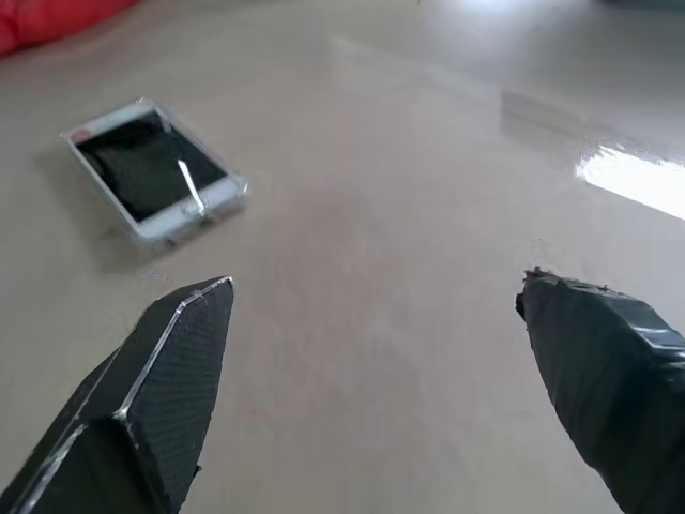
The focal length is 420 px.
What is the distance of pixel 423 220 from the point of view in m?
0.199

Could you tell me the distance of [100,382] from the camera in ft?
0.200

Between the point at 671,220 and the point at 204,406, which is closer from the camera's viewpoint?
the point at 204,406

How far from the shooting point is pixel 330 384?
0.151 metres

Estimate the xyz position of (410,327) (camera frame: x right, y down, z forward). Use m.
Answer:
(0.029, 0.027, 0.164)

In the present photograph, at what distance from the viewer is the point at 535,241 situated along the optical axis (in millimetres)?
184

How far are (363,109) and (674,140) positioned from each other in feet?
0.552

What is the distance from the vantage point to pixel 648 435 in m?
0.061

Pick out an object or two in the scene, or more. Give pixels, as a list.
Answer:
- smartphone (150, 166)
- clear plastic phone case (241, 189)

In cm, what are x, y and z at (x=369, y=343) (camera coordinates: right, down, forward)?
(1.3, 3.3, 16.1)

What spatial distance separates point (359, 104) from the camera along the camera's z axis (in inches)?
10.40

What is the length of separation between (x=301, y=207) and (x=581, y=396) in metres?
0.158

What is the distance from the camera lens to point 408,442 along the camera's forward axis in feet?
0.441

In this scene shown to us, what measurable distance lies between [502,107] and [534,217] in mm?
91

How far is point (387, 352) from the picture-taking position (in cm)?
15.8

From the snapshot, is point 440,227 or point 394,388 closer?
point 394,388

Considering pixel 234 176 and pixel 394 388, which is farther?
pixel 234 176

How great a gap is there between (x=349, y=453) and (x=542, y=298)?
7.9 centimetres
